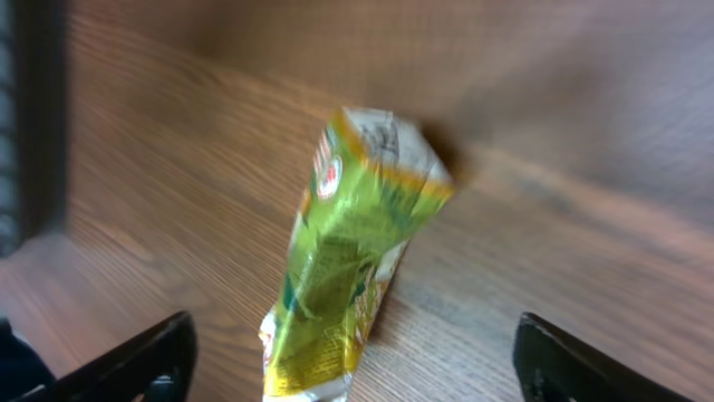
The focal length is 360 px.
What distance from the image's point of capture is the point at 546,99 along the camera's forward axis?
0.14m

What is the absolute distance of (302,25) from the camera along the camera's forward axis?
18.7cm

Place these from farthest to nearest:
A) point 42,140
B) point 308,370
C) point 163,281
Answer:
point 42,140 > point 163,281 > point 308,370

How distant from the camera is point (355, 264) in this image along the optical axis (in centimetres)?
13.2

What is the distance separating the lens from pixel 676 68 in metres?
0.12

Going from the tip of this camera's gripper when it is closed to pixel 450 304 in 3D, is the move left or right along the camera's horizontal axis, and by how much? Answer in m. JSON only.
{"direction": "right", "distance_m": 0.045}

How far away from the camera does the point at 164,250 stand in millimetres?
278

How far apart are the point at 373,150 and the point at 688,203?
0.11 metres

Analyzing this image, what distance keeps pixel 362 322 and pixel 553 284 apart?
8.1 cm

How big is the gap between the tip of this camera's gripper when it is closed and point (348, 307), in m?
0.05

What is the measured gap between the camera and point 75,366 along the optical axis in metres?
0.40

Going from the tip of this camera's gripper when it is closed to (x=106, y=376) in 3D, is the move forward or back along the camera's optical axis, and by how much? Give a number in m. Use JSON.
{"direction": "back", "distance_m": 0.033}

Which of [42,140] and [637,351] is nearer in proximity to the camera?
[637,351]

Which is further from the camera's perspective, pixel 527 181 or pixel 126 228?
pixel 126 228

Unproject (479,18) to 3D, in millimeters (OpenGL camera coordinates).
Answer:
(51, 73, -145)

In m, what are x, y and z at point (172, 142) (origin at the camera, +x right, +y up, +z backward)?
(-0.128, 0.040, -0.254)

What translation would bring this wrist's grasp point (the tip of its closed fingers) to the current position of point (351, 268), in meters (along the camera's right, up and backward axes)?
(0.000, 0.010, -0.038)

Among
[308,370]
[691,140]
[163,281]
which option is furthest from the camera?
[163,281]

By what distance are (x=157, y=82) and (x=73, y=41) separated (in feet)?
0.40

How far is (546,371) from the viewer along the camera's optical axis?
8.0cm

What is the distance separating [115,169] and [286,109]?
189mm

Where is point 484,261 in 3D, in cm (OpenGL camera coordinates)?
(5.7, -2.7, -15.7)

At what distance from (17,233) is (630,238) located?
445mm

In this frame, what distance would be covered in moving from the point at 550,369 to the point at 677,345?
89 mm

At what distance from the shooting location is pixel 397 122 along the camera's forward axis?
12.9 centimetres

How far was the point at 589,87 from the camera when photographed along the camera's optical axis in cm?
13.0

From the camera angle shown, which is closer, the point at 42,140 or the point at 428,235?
the point at 428,235
